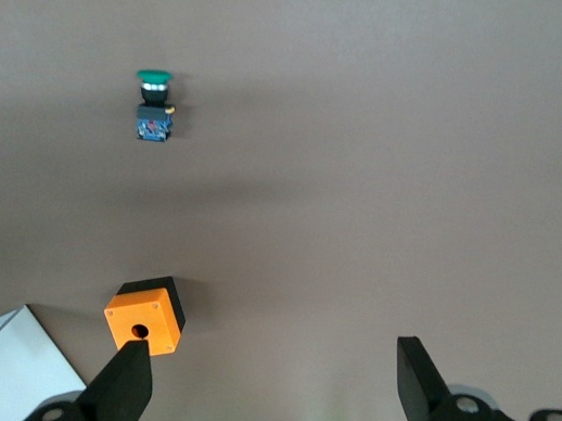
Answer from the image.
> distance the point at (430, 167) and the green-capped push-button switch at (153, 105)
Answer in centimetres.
34.7 centimetres
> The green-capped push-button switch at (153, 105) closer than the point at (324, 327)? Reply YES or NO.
YES
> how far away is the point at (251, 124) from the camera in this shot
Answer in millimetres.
513 millimetres
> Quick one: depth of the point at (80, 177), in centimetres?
54.3 centimetres
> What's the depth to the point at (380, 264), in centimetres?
57.8 centimetres
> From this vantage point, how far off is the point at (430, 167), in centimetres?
52.7 centimetres
